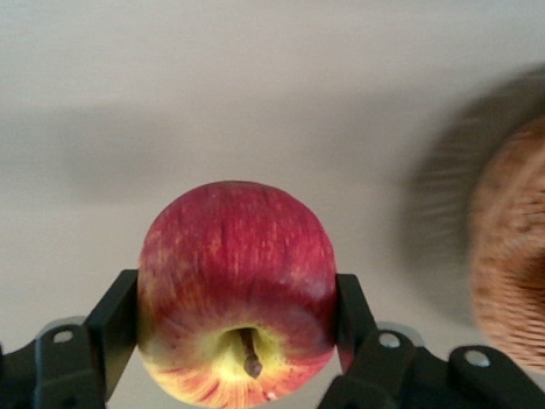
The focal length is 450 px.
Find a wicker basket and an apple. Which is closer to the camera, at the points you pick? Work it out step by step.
Wicker basket: pixel (531, 167), depth ≈ 26.9 cm
Apple: pixel (235, 333), depth ≈ 14.5 cm
Depths: 14.5 < 26.9
Answer: apple
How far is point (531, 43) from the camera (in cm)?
29.9
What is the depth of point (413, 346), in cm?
11.2
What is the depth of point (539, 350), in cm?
34.1
